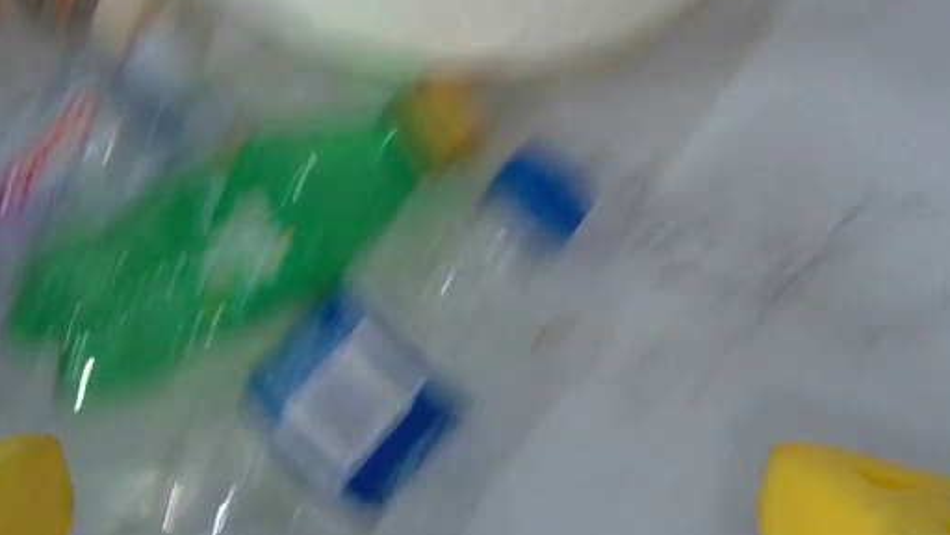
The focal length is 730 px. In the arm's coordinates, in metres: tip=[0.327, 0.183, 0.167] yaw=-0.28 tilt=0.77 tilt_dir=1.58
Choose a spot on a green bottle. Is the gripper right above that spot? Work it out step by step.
Green bottle: at (256, 229)
Where the gripper would land: (541, 445)
Gap right in the picture ≈ -0.075 m
Gap up in the picture ≈ 0.061 m
Picture right, in the arm's axes = (cos(yaw), sin(yaw)) = (cos(-0.28), sin(-0.28)) = (0.961, -0.276)
Picture up, in the arm's axes = (-sin(yaw), cos(yaw)) = (0.276, 0.961)
Move = gap right * picture right + gap up * picture up = -0.075 * (0.961, -0.276) + 0.061 * (0.276, 0.961) = (-0.055, 0.079) m
Target = tip + move = (0.327, 0.183) + (-0.055, 0.079) = (0.272, 0.262) m
Distance to move = sqrt((-0.055)^2 + 0.079^2) = 0.096 m
Lined up (within 0.02 m)? 0.096 >= 0.02, so no
